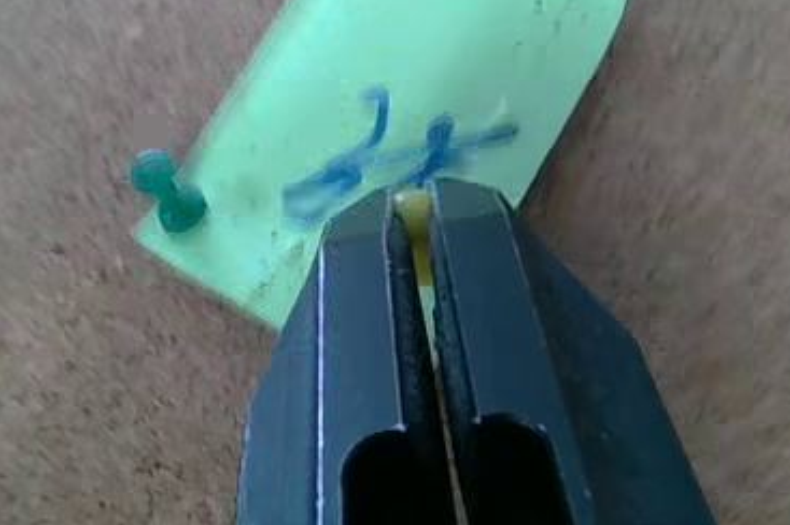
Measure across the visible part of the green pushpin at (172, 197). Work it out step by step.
True size ≈ 1.4 cm
Endpoints: (141, 154), (194, 227)
Size in pixels = √((194 - 141)² + (227 - 154)²) = 90 px
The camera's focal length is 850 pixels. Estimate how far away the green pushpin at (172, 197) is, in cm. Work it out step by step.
Depth = focal length · true size / size in pixels = 850 · 1.4 / 90 = 13.2 cm
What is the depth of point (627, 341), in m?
0.07
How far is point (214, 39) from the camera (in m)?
0.15
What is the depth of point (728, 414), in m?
0.10
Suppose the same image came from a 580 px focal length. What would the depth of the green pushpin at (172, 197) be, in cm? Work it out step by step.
Depth = focal length · true size / size in pixels = 580 · 1.4 / 90 = 9.0 cm
